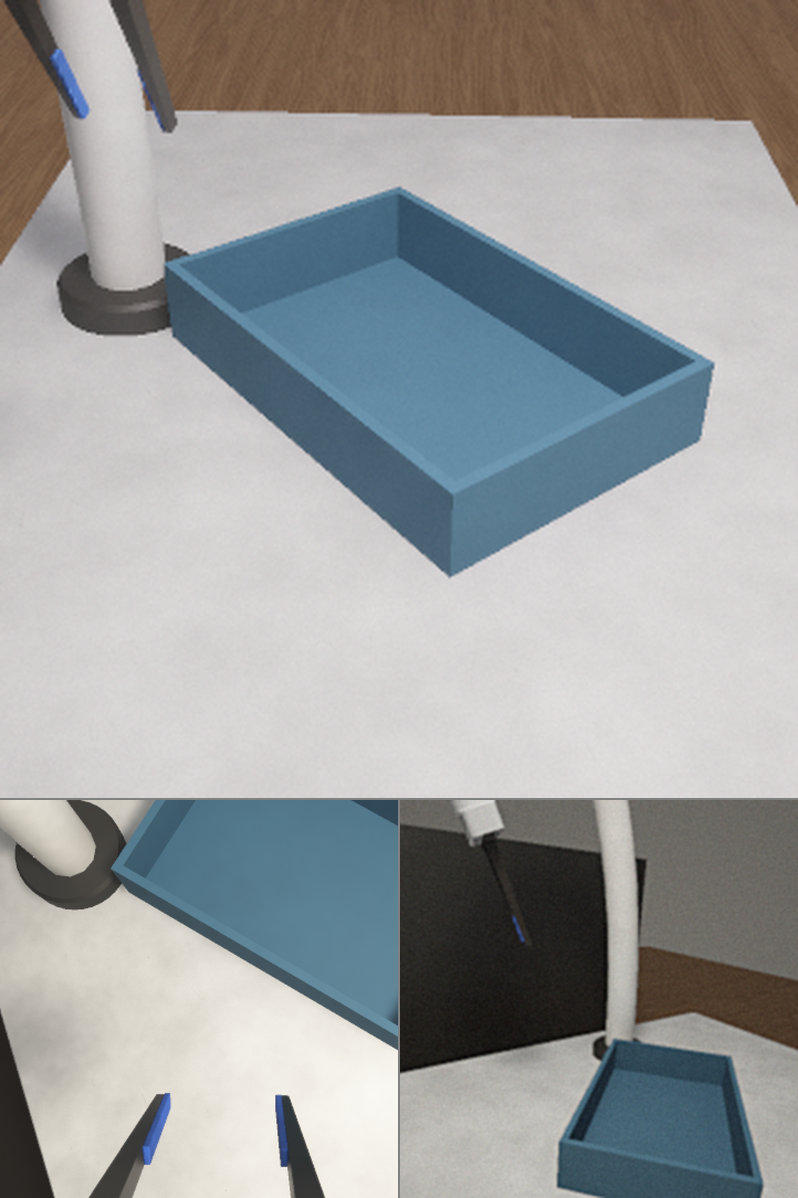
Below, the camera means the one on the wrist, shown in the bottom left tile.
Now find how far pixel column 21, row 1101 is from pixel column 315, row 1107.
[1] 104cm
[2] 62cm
[2]

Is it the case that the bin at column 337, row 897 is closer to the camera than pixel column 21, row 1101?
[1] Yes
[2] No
[1]

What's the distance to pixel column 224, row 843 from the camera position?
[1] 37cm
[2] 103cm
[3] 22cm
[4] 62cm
[1]

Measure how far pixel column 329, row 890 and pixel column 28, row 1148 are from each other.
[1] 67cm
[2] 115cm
[1]

